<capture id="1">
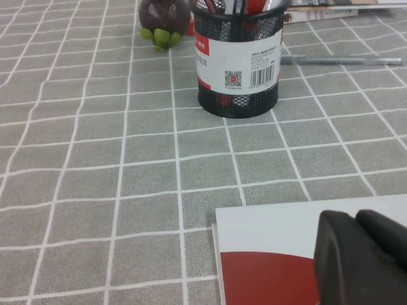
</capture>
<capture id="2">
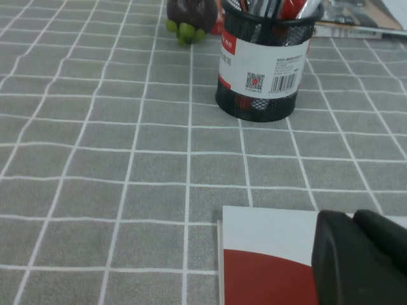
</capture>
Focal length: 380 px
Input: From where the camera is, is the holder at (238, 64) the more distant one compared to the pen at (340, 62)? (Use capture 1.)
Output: No.
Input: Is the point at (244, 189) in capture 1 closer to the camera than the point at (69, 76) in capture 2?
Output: Yes.
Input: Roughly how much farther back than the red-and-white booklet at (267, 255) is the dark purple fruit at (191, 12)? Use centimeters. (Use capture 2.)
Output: Approximately 22 cm.
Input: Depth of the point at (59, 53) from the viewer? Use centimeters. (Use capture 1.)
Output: Approximately 51 cm.
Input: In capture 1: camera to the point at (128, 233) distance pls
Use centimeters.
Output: Approximately 28 cm.
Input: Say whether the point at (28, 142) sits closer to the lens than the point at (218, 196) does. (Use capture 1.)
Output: No.
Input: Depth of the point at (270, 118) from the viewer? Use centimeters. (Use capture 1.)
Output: Approximately 37 cm.
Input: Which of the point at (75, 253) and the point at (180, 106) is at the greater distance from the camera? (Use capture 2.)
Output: The point at (180, 106).
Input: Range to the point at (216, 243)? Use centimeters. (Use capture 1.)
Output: Approximately 26 cm.
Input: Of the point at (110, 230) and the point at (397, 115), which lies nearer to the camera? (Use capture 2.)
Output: The point at (110, 230).
